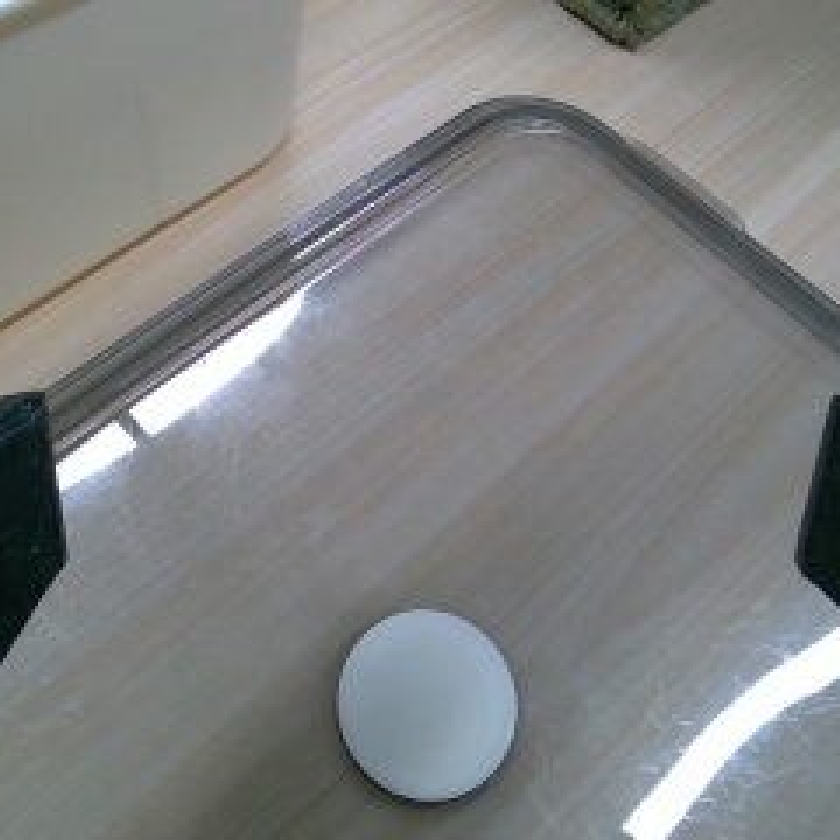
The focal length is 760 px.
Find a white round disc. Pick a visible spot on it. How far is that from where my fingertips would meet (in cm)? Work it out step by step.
Where the fingertips would meet: pixel (446, 463), depth ≈ 11.2 cm
White round disc: pixel (425, 691), depth ≈ 14.6 cm
Ahead = object depth − fingertip depth = 14.6 − 11.2 = 3.4 cm
Right of the fingertips ≈ -0.1 cm
Down from the fingertips ≈ 4.6 cm
Distance = √(ahead² + right² + down²) = √(3.4² + (-0.1)² + 4.6²) = 5.7 cm
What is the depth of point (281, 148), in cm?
20.9
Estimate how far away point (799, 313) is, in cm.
20.1
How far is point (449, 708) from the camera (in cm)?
14.6
